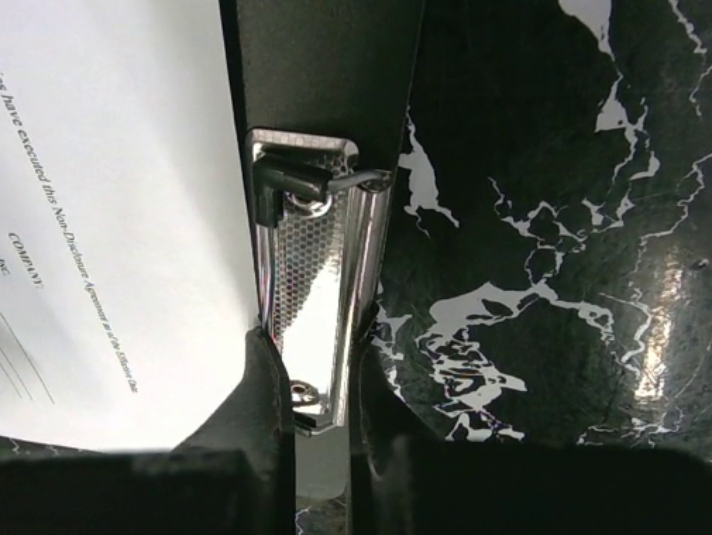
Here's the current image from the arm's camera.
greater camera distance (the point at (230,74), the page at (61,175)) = The page at (61,175).
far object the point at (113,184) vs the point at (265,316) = The point at (265,316).
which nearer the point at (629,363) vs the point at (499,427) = The point at (629,363).
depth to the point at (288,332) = 146 millimeters.
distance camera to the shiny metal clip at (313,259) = 127 millimeters.
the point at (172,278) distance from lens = 141 millimeters.
